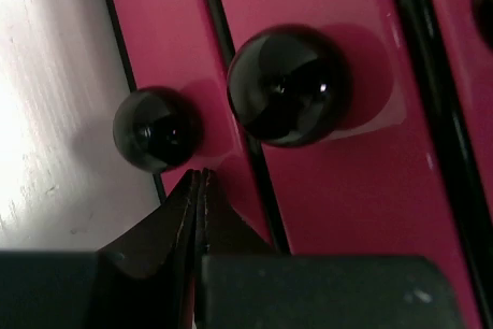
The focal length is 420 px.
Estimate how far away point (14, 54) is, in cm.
15.3
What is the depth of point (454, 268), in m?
0.095
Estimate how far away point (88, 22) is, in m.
0.175
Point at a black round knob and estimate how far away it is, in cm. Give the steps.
Location: (288, 77)
Edges: (228, 86), (351, 86)
Size in pixels = 351 - 228 = 123 px
Actual size ~ 3.0 cm
Distance from the camera = focal length * actual size / size in pixels = 420 * 3.0 / 123 = 10.2 cm
